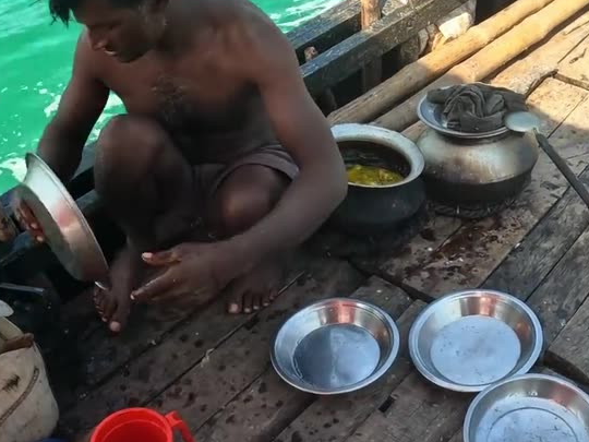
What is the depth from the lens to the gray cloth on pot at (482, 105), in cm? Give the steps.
Opposite edges: (427, 100), (525, 101)
True span across the line of sight ≈ 37.8 cm
Apparent span = √((525 − 427)² + (101 − 100)²) = 98 px
Focal length ≈ 800 px
Distance from the camera = focal length × true span ÷ apparent span = 800 × 37.8 ÷ 98 = 308.6 cm
